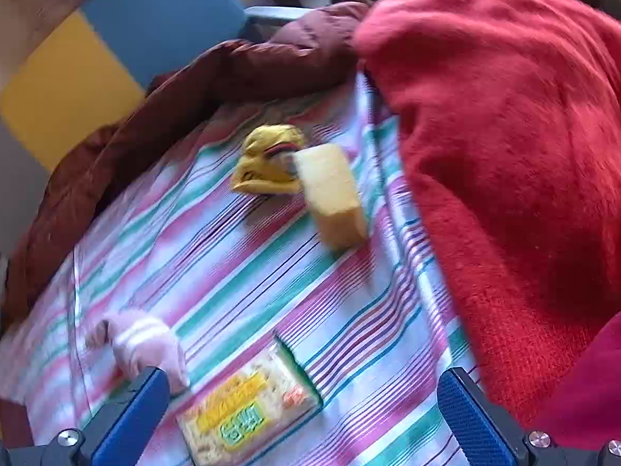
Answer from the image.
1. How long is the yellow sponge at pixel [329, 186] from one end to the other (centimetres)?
7.7 cm
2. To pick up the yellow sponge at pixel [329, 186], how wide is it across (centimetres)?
3.3 cm
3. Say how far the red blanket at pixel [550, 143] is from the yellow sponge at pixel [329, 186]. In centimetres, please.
14.8 cm
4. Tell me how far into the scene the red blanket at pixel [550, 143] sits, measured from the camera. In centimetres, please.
14.1 cm
